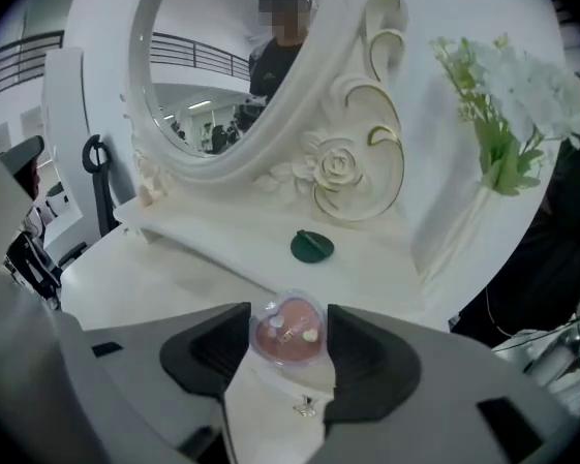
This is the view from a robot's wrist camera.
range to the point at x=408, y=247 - 202 millimeters.
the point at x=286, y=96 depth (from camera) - 157 millimeters.
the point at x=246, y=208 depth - 291 millimeters.
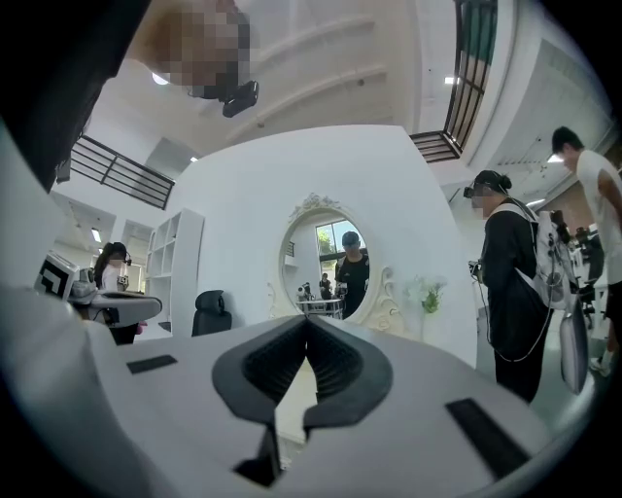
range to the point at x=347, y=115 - 3184 millimeters.
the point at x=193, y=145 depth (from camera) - 3492 millimeters.
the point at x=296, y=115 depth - 3306 millimeters.
